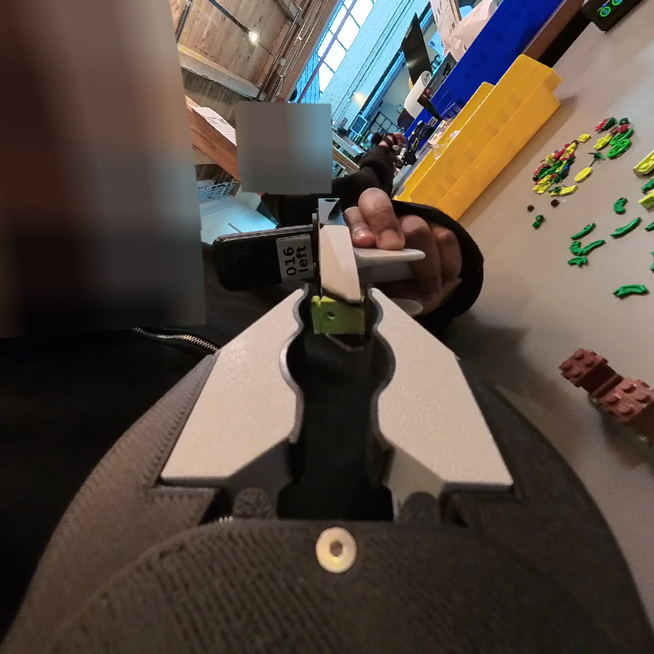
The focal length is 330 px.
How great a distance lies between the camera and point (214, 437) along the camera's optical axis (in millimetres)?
73

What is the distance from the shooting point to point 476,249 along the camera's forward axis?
0.24 metres

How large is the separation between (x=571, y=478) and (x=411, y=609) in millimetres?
41

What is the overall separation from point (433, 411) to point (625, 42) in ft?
2.21

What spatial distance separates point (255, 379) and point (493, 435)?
0.06 metres

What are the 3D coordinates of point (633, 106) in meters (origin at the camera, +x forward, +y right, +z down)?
(0.326, 0.316, -0.227)

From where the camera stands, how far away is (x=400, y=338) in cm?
10.1

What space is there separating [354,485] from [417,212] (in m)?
0.20

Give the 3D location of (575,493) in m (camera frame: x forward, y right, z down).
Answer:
(0.060, 0.046, 0.031)

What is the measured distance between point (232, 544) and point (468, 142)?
63.8cm

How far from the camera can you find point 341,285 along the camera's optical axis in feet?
0.47

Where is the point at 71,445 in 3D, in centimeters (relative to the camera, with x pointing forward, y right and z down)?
(22.2, -16.4, 7.6)

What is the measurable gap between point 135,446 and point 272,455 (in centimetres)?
2.9

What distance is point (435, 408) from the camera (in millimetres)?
78

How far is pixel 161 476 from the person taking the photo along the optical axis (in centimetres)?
6.6

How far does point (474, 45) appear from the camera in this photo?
0.73 m

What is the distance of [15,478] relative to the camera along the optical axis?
20.1cm

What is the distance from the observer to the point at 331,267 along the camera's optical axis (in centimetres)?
15.8
